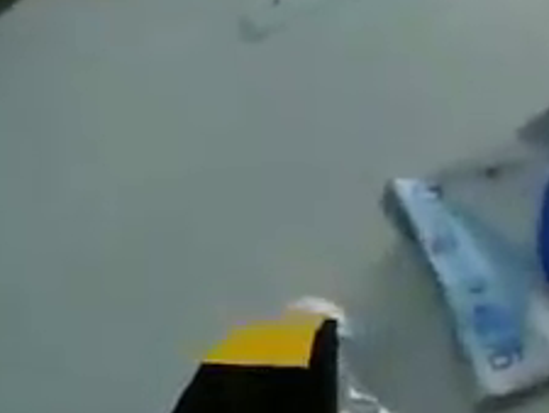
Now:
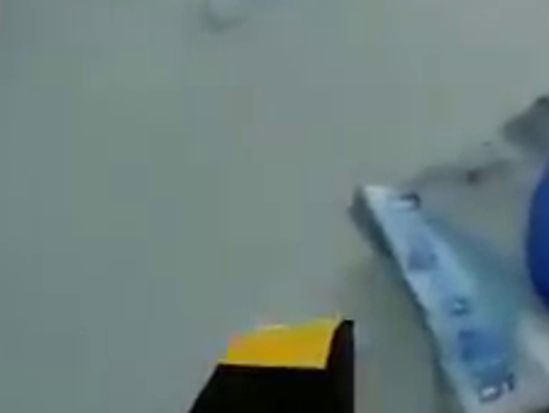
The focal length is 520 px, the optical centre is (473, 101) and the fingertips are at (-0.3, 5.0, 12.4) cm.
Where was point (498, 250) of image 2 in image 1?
[513, 237]
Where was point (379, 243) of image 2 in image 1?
[406, 229]
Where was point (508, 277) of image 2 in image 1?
[521, 261]
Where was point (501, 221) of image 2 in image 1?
[516, 212]
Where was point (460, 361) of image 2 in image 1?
[475, 334]
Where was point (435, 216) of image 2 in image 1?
[456, 206]
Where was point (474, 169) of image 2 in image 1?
[492, 166]
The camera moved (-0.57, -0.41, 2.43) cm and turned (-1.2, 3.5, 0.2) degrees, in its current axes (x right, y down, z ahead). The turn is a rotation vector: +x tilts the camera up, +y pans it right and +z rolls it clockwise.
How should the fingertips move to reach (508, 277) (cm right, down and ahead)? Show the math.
Match in image 1: (521, 261)
Lens distortion: small
With the camera's turn undone = (521, 261) rotated by (1.2, -3.5, -0.2) degrees = (489, 248)
Shift in y = 248 - 277 = -29 px
Pixels from centre = 248 - 101 = 147 px
Depth = (focal length * move down - pixels from centre * move ahead) / shift = (520 * (-0.41) - 147 * 2.43) / (-29) = (-213.2 - 357.21) / (-29) = -570.41 / (-29) = 19.7 cm
Right of the camera ~ 1.4 cm
Down from the camera ~ 6.9 cm
From the fingertips = (right, down, depth) - fingertips = (1.4, 6.9, 19.7) - (-0.3, 5.0, 12.4) = (1.7, 1.9, 7.3) cm
Would closing now pinch that exact spot? no
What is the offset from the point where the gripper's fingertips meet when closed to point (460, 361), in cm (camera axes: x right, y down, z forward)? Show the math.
Match in image 1: (475, 334)
Lens distortion: too large to triangulate
Depth ~ 16.0 cm
Right of the camera ~ -0.4 cm
Down from the camera ~ 8.8 cm
From the fingertips = (right, down, depth) - fingertips = (-0.4, 8.8, 16.0) - (-0.3, 5.0, 12.4) = (-0.1, 3.8, 3.6) cm
Would closing now pinch that exact spot? no
